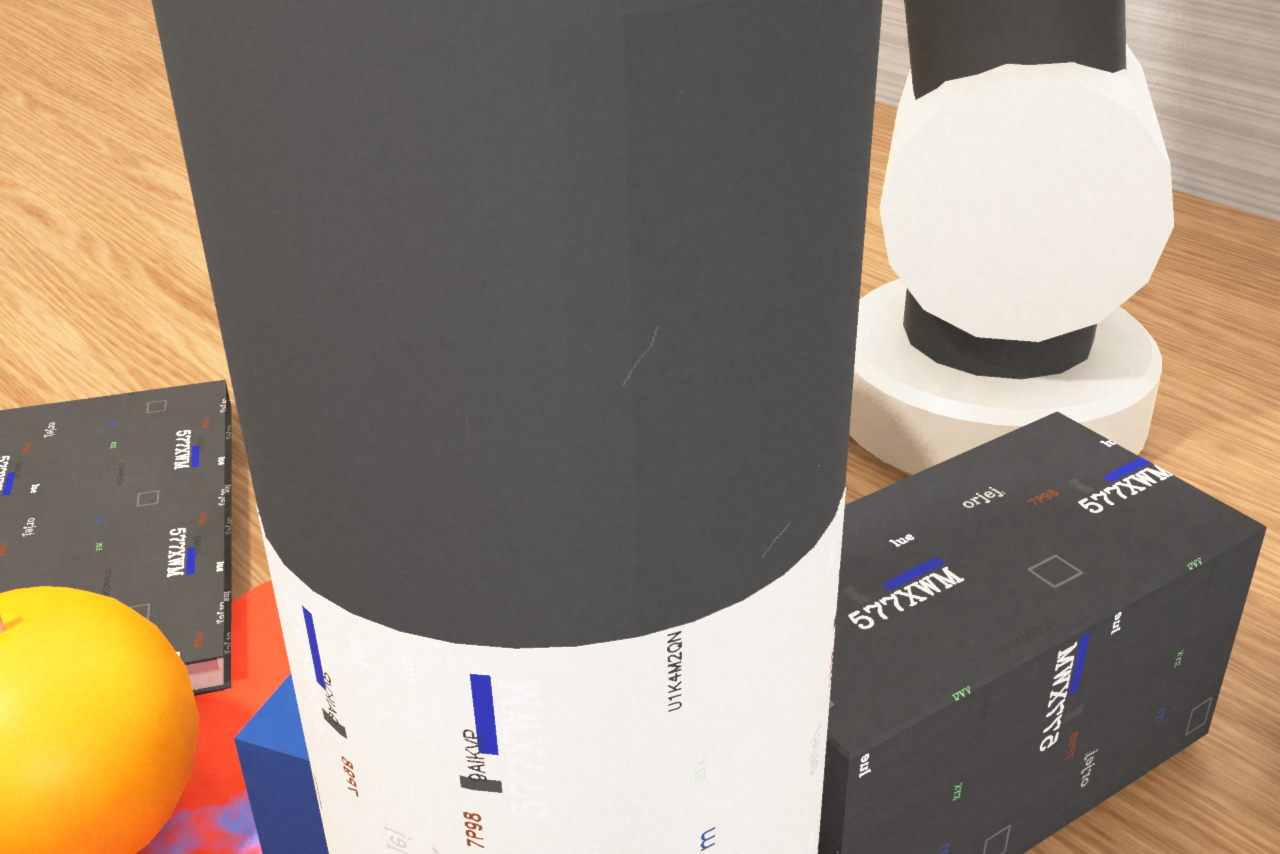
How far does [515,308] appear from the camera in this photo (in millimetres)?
142

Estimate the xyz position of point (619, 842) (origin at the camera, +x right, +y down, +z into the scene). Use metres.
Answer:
(-0.003, 0.058, 0.188)

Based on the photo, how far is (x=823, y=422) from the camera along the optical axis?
17.3 cm

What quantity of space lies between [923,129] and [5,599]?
0.932 feet

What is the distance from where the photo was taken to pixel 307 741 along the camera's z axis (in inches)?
8.23

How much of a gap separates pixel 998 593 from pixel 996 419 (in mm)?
149

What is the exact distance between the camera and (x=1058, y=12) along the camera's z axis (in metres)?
0.40

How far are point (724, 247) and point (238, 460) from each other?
38.0cm

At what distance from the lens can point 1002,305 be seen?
432 millimetres

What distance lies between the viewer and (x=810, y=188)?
15.1 cm

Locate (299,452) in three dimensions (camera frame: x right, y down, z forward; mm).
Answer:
(-41, 3, 164)

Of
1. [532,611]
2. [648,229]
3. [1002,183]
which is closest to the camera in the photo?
[648,229]

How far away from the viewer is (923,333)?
474mm

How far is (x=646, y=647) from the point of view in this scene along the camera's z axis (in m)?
0.17

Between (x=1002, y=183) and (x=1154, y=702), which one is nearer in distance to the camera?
(x=1154, y=702)

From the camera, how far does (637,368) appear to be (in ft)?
0.49

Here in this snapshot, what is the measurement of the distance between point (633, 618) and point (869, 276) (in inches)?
18.27

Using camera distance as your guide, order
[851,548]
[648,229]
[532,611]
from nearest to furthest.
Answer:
[648,229] < [532,611] < [851,548]

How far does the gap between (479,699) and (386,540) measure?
2.6cm

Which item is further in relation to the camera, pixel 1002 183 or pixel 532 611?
pixel 1002 183

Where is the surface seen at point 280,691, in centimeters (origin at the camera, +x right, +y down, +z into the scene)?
(-8.5, 6.3, 31.9)

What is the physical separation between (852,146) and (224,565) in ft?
1.07

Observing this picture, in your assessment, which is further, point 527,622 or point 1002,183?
point 1002,183
